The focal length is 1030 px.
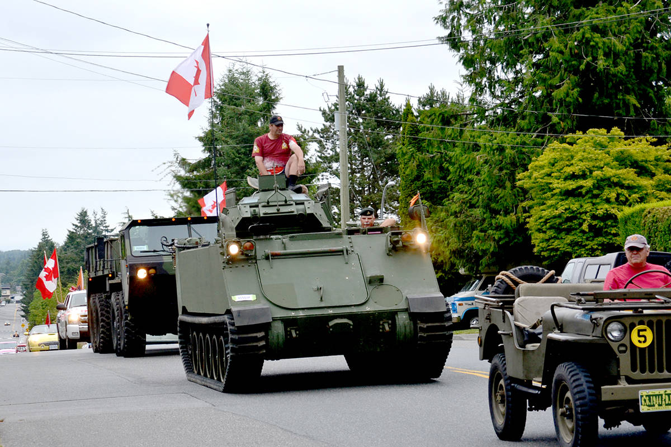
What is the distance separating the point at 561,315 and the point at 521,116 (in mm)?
32598

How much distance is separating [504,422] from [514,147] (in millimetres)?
30244

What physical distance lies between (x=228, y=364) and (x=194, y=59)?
15323 mm

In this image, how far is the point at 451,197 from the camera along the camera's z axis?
42344mm

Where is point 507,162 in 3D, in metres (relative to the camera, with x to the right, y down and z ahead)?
(6.29, -2.24, 37.69)

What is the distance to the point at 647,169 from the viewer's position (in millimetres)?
33062

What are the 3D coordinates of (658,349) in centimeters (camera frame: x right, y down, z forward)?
(205, 80, 652)

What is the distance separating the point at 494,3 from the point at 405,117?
12.7 m

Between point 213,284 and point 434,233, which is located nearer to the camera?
point 213,284

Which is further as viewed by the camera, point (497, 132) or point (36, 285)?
point (36, 285)

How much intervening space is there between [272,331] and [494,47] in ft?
95.0

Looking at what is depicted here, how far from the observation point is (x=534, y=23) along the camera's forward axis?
38.8 meters

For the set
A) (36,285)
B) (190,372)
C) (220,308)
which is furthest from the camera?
(36,285)

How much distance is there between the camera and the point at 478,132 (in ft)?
131

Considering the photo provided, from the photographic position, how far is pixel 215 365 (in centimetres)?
1412

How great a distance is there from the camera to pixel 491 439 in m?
8.40

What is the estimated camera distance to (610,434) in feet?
27.6

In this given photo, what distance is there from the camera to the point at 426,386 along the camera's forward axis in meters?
13.0

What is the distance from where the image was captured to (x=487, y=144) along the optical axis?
37906 mm

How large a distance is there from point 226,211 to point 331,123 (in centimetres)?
6221

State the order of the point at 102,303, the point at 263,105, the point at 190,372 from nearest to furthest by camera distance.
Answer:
the point at 190,372 < the point at 102,303 < the point at 263,105

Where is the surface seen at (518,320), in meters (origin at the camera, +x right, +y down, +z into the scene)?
(1.43, 0.76, 8.06)

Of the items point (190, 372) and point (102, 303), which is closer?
point (190, 372)
